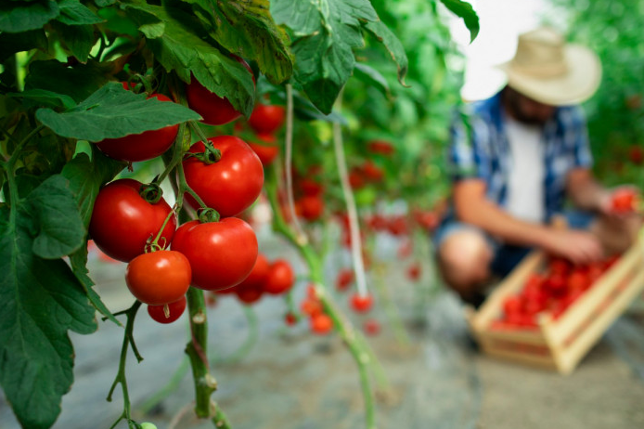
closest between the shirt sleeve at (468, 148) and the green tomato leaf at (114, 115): The green tomato leaf.
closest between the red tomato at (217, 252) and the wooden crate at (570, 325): The red tomato.
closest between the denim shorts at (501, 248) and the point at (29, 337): The point at (29, 337).
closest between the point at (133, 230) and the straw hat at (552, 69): The point at (133, 230).
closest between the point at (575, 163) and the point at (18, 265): The point at (18, 265).
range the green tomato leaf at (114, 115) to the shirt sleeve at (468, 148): 1388mm.
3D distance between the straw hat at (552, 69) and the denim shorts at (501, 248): 585mm.
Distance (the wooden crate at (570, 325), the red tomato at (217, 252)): 1081mm.
